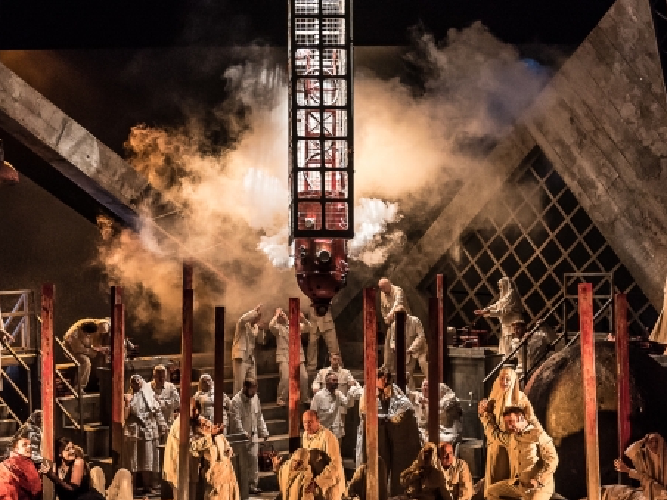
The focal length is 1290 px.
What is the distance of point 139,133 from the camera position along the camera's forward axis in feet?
56.6

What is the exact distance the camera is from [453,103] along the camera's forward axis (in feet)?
56.9

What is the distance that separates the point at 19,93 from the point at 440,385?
6743 mm

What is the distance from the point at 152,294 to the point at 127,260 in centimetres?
57

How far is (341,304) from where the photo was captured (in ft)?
58.2

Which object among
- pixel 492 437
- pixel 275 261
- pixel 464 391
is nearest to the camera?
pixel 492 437

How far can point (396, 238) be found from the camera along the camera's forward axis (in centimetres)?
1777

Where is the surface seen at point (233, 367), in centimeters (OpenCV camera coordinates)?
(-116, 138, 1500)

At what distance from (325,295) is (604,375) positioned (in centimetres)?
374

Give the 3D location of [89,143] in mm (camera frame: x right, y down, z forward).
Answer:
(-3084, -1343, 16127)

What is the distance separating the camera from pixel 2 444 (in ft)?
41.4

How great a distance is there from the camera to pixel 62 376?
14.0 metres

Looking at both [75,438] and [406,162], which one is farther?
[406,162]

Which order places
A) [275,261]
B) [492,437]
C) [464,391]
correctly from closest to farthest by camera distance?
[492,437]
[464,391]
[275,261]

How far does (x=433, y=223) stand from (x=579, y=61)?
10.3 feet

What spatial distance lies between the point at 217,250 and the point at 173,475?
18.5 ft

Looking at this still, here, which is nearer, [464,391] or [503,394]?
[503,394]

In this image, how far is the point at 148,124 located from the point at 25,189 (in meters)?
1.86

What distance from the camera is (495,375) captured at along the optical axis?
46.8 ft

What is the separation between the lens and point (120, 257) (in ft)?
56.6

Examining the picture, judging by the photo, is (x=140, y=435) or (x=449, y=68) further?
(x=449, y=68)

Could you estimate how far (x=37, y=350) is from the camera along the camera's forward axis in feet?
47.4

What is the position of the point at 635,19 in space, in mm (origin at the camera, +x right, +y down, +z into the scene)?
(3292, -2520, 14356)
